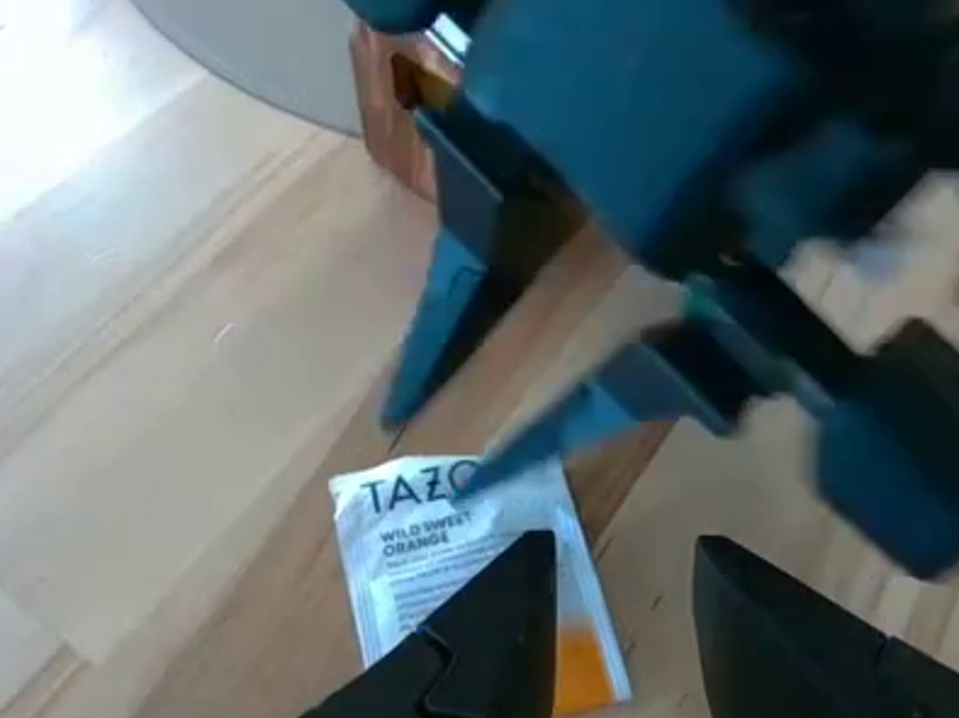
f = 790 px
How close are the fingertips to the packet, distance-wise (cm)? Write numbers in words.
Twelve centimetres.
